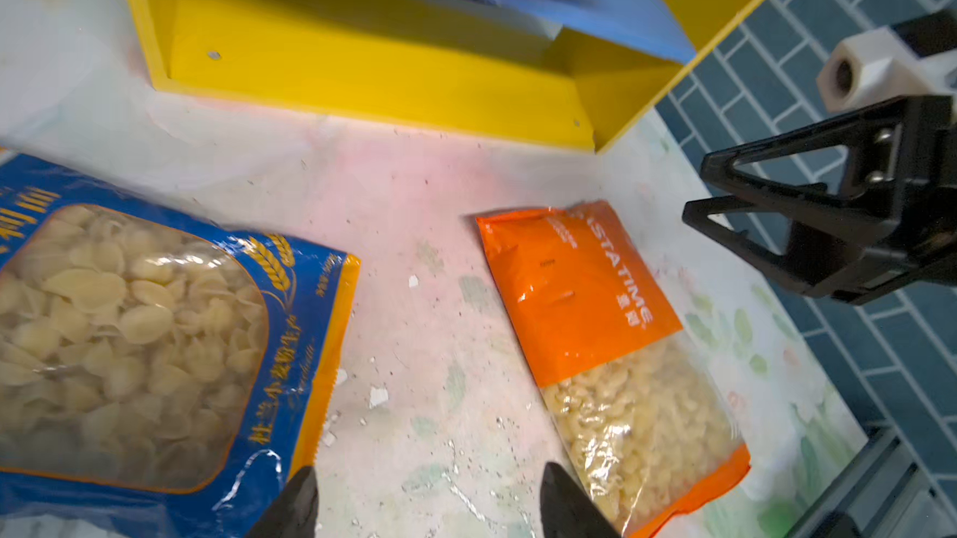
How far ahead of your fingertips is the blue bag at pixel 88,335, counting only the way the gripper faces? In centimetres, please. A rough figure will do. It's 9 cm.
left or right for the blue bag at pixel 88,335 Hmm, left.
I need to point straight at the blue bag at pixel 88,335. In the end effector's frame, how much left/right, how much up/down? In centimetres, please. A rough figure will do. You'd move 17 cm left and 2 cm down.
